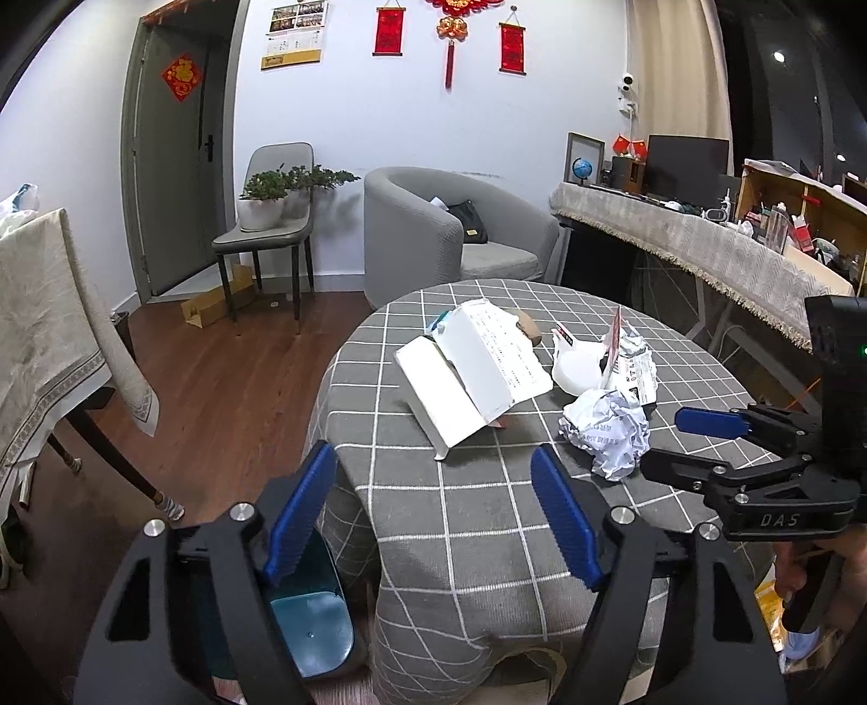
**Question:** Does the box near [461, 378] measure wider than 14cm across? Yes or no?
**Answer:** no

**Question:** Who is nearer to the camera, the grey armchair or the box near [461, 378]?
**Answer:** The box, it seems.

